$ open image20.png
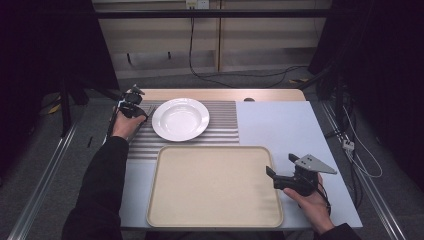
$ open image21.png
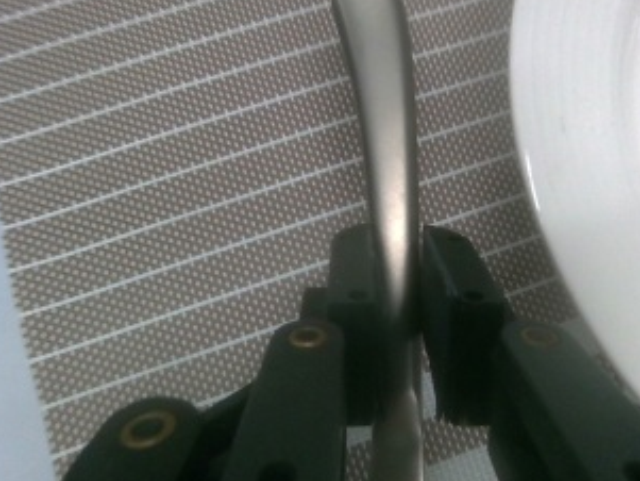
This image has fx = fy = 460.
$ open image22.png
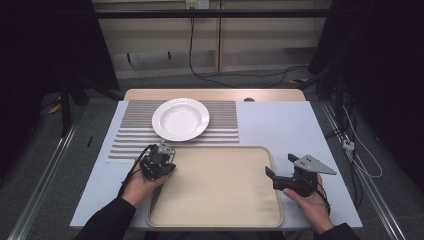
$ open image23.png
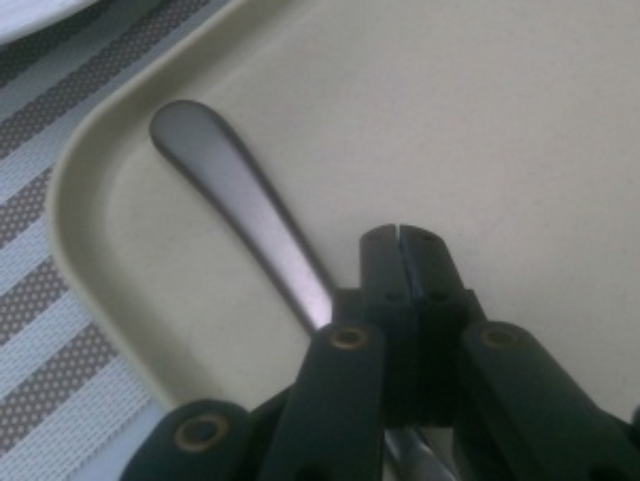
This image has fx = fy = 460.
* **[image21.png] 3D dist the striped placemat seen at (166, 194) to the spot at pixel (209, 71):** 39mm.
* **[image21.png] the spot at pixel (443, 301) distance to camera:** 77mm.
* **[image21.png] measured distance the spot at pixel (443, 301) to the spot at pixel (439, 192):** 61mm.
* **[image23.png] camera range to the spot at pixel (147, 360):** 107mm.
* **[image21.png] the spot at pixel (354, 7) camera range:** 96mm.
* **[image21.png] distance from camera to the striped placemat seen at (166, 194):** 135mm.
